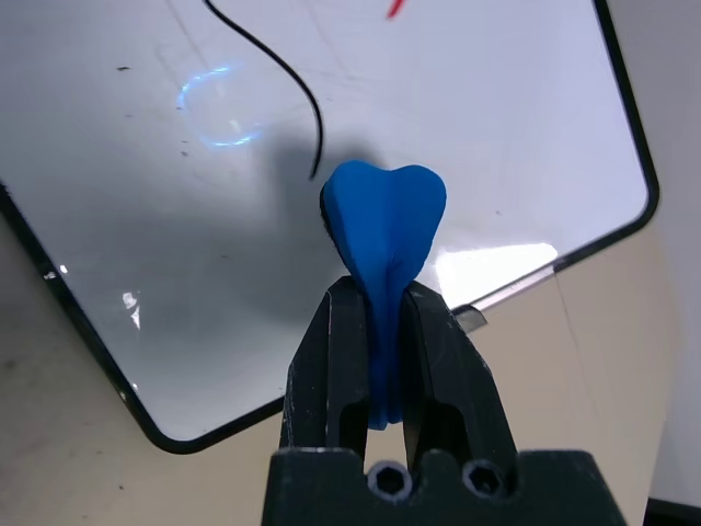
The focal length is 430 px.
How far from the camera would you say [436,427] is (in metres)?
0.084

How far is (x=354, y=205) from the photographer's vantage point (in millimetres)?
115

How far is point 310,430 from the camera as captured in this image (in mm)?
76

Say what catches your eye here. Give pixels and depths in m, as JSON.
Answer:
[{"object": "soft bright blue eraser", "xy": [385, 224], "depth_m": 0.116}]

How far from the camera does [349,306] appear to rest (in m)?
0.108

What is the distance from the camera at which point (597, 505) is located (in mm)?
59

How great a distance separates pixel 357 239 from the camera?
0.113m

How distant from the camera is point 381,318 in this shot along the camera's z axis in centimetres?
11.6
